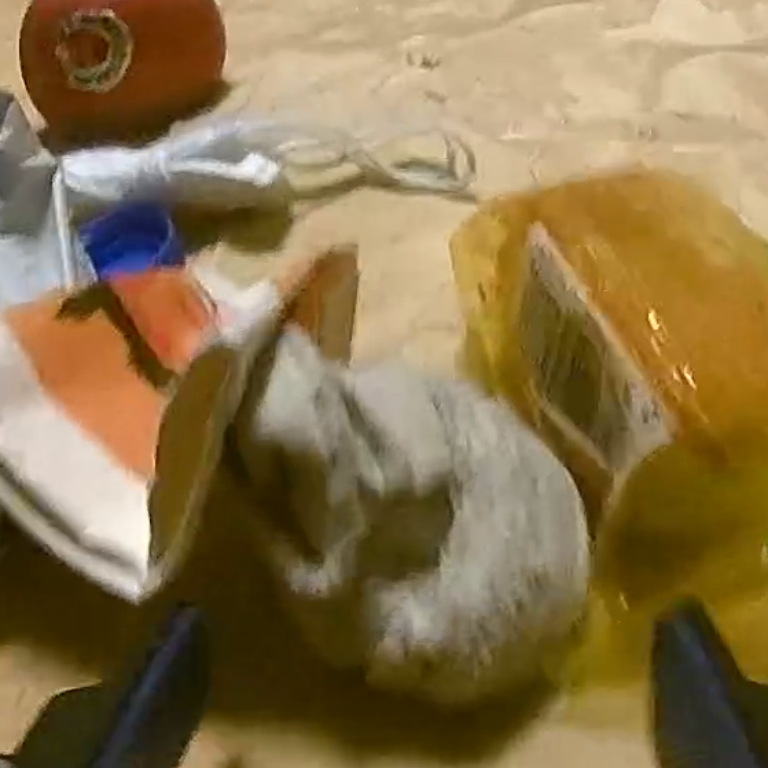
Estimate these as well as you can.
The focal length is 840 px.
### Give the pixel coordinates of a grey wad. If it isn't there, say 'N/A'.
<432, 529>

